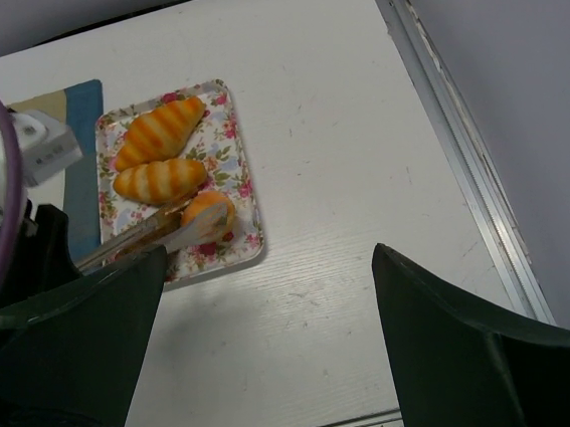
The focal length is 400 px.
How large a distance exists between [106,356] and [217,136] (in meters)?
0.499

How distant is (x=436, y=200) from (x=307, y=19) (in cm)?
36.8

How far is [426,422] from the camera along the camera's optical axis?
0.098 meters

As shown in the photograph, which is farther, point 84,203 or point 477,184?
point 84,203

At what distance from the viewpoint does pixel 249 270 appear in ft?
1.615

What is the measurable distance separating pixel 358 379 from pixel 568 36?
395mm

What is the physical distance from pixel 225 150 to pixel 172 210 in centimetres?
11.5

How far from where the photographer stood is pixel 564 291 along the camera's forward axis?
0.436 meters

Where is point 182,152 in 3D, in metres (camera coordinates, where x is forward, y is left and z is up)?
(0.571, 0.149, 0.089)

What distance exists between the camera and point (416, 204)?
0.492m

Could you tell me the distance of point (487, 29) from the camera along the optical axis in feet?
1.566

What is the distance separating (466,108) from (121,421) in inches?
23.00

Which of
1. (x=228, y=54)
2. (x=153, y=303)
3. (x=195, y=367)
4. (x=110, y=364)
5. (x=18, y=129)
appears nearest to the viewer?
(x=110, y=364)

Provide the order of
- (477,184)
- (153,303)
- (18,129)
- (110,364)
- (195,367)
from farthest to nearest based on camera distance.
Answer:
(477,184) → (195,367) → (18,129) → (153,303) → (110,364)

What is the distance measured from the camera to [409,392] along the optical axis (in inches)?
4.34

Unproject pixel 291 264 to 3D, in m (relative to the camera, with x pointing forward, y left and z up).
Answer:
(0.487, -0.007, -0.063)

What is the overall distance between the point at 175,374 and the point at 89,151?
355mm

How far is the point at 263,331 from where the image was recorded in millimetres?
463

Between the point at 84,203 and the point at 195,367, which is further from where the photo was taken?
the point at 84,203

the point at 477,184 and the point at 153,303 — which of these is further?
the point at 477,184

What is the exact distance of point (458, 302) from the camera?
0.092 metres

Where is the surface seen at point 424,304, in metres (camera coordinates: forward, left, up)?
(0.100, -0.036, -0.023)

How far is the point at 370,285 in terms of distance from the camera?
46.4 centimetres
